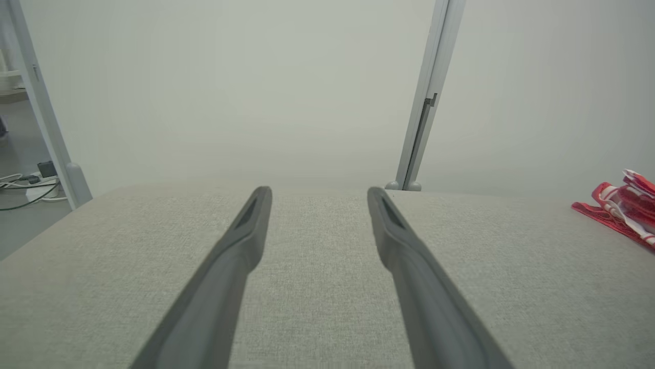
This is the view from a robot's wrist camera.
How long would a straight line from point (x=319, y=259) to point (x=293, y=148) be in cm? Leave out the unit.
47.7
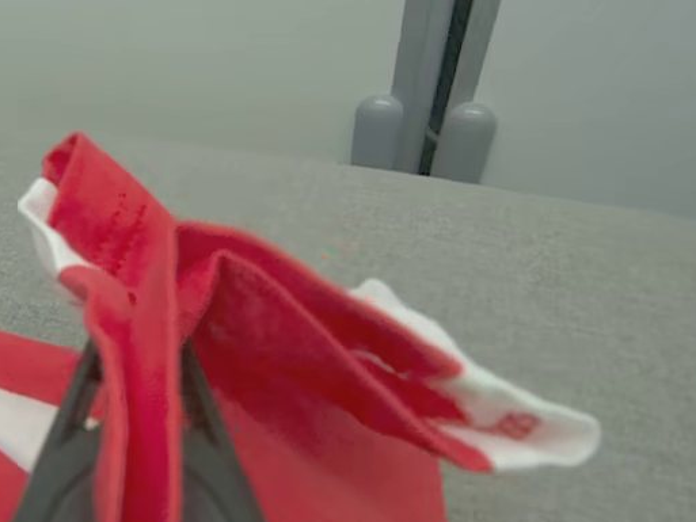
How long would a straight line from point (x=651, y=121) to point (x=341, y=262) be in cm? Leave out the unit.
39.5
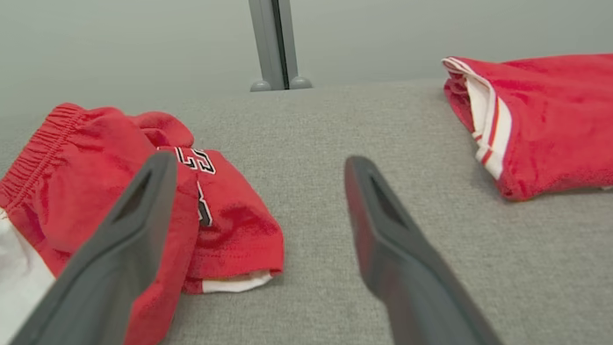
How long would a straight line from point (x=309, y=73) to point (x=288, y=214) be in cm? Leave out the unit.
50.4
